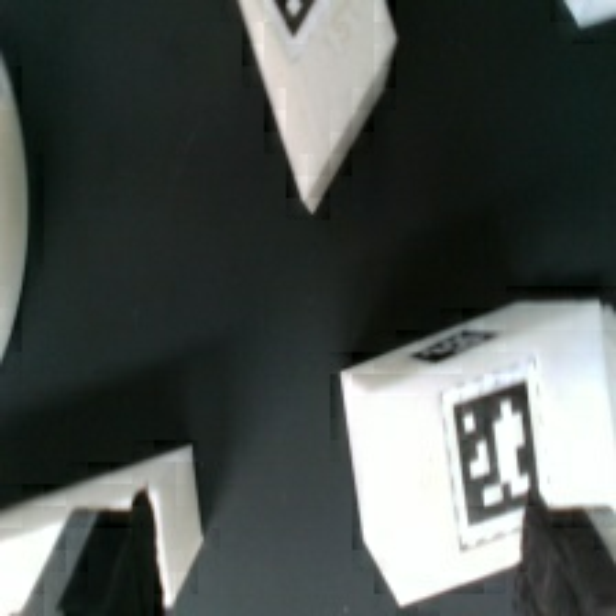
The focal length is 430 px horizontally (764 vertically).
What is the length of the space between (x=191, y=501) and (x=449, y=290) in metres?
0.101

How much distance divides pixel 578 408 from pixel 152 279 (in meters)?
0.141

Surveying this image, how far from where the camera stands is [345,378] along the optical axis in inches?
6.05

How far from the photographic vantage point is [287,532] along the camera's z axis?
16.1 cm

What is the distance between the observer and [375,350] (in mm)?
157

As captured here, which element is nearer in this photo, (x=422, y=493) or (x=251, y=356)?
(x=422, y=493)

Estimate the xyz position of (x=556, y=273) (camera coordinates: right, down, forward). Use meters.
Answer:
(0.085, -0.006, 0.152)

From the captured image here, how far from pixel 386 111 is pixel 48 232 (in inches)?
5.04

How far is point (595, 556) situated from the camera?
0.070 m

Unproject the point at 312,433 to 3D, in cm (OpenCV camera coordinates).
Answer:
(0.0, 2.7, 15.9)

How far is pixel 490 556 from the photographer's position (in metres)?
0.122

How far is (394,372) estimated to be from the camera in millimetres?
131

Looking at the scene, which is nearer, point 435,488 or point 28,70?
point 435,488

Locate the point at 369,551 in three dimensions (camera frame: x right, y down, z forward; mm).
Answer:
(21, 51, 159)

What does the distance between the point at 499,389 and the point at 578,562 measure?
0.178ft

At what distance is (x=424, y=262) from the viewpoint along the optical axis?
15.5 centimetres

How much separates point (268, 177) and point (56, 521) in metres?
0.095

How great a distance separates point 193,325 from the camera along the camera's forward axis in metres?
0.161

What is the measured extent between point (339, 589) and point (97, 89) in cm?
13.7

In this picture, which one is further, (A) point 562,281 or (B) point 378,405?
(A) point 562,281

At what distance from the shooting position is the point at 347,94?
4.71 inches
